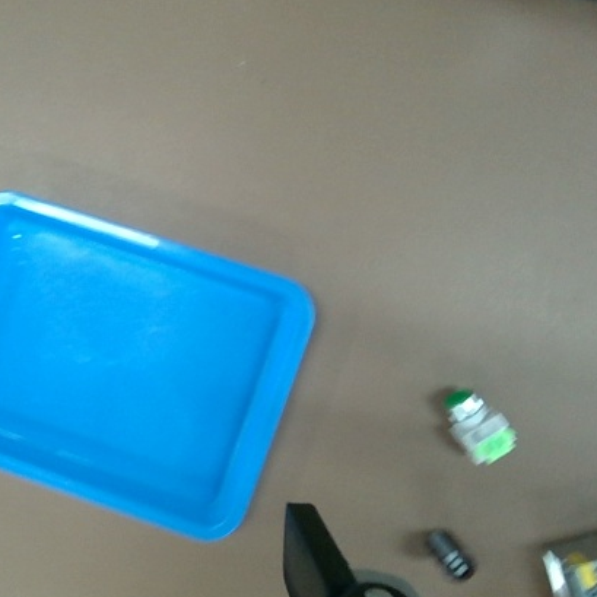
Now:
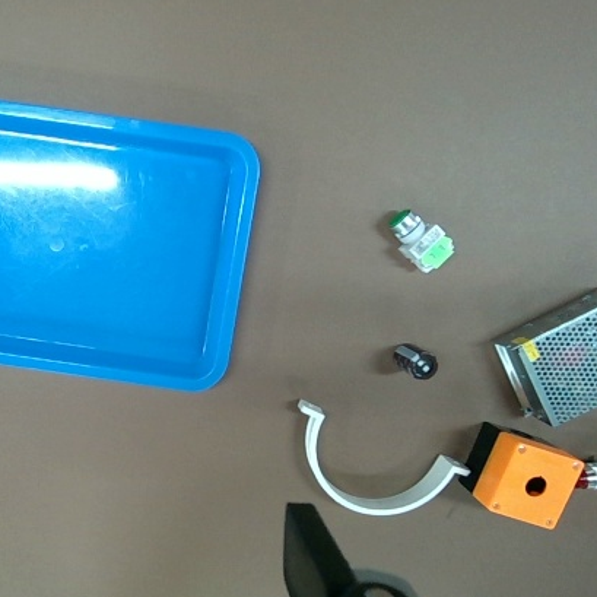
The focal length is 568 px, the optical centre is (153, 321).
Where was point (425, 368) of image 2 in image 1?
[462, 569]
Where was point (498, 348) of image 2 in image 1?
[547, 559]
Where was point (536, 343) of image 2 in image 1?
[594, 569]
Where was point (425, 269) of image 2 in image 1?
[478, 460]
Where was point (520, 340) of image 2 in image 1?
[577, 558]
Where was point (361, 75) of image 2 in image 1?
[441, 239]
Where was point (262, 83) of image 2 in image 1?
[331, 229]
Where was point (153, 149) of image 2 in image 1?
[204, 277]
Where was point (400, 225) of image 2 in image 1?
[458, 408]
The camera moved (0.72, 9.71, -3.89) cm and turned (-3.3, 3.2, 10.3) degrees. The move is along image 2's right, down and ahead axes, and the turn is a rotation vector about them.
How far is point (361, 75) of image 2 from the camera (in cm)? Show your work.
In image 1: (441, 239)
Lens distortion: small
With the camera's turn undone = (441, 239) rotated by (3.3, -3.2, -10.3) degrees = (384, 161)
Parallax in y = 161 - 75 = 86 px
Pixels from centre = 161 - 321 = -160 px
Depth = (focal length · move down - pixels from centre · move ahead) / parallax = (568 · 9.71 - (-160) · (-3.89)) / 86 = (5515.28 - 622.4) / 86 = 4892.88 / 86 = 56.9 cm
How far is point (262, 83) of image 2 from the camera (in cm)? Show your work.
In image 1: (331, 229)
Lens distortion: small
With the camera's turn undone = (331, 229) rotated by (3.3, -3.2, -10.3) degrees = (277, 169)
Parallax in y = 169 - 83 = 86 px
Pixels from centre = 169 - 321 = -152 px
Depth = (focal length · move down - pixels from centre · move ahead) / parallax = (568 · 9.71 - (-152) · (-3.89)) / 86 = (5515.28 - 591.28) / 86 = 4924 / 86 = 57.3 cm
